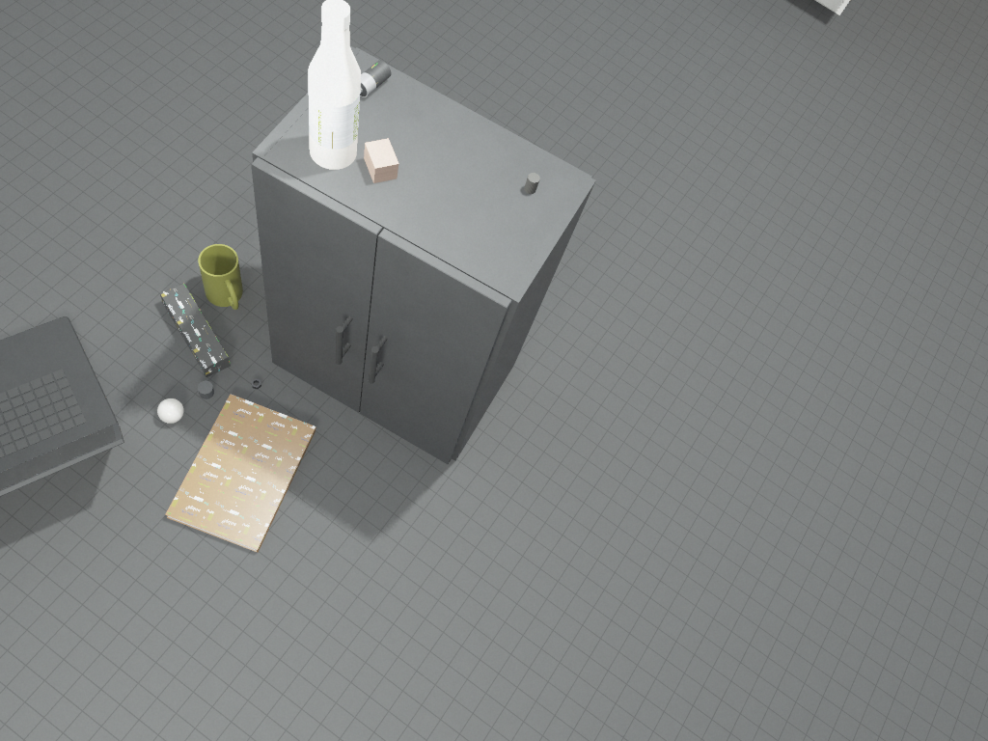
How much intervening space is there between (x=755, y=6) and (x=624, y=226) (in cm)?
83.7

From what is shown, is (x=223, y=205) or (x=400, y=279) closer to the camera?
(x=400, y=279)

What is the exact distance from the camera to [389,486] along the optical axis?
1555 mm

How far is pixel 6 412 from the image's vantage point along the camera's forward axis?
1482mm

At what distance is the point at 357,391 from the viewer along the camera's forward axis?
1.525 metres

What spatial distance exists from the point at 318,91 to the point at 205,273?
25.31 inches

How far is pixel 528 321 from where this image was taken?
142.8cm

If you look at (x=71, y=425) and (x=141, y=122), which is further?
(x=141, y=122)

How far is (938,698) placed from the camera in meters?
1.563

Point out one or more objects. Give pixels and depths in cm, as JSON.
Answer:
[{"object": "book", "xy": [241, 473], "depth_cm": 150.1}, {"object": "mug", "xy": [225, 285], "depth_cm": 158.4}]

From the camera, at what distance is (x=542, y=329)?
1.749 metres

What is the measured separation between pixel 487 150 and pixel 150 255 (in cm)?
80.4

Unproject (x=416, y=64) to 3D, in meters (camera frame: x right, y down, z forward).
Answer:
(-0.175, -0.689, 1.993)

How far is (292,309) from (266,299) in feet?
0.172

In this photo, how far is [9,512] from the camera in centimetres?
142.5

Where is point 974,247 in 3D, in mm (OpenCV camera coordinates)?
(1110, -284, 2048)

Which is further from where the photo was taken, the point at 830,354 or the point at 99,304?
the point at 830,354

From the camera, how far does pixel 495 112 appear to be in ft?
6.469
